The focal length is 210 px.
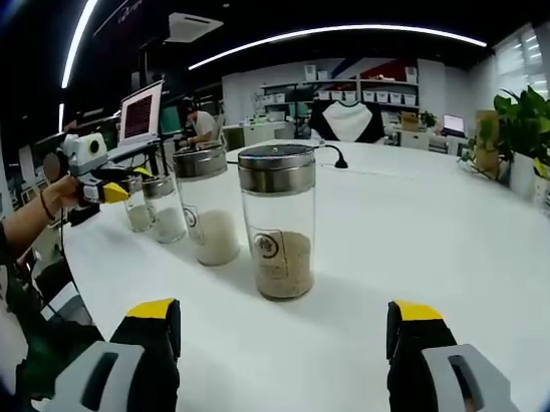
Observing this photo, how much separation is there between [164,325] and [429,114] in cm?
341.2

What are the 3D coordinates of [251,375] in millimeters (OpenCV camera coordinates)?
(-17, 112, 106)

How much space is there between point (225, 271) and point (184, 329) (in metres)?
0.080

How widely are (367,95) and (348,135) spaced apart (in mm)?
3843

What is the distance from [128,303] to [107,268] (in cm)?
9.2

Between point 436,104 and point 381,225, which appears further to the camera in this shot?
point 436,104

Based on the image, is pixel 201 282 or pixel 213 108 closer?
pixel 201 282

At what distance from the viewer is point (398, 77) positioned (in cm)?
352.3

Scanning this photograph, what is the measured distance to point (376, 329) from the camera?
0.128 metres

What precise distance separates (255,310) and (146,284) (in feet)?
0.422

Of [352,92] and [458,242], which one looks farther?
[352,92]

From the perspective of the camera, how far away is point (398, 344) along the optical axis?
0.204ft

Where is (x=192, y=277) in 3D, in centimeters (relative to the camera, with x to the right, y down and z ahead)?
(-8.8, 7.5, 20.2)

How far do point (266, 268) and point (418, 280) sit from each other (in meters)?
0.149

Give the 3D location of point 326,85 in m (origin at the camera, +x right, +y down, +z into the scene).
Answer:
(1.238, -2.970, 4.492)

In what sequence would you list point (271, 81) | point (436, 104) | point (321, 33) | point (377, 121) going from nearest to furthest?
point (377, 121), point (436, 104), point (321, 33), point (271, 81)

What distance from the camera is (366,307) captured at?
0.150m

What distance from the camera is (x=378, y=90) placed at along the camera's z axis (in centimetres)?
383.3

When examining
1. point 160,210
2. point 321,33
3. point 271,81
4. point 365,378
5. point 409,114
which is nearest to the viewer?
point 365,378

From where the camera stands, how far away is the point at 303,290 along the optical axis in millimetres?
169

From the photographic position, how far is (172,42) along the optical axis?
252.8 centimetres

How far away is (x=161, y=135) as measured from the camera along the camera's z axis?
1.645 metres

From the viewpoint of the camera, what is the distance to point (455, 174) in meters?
0.480
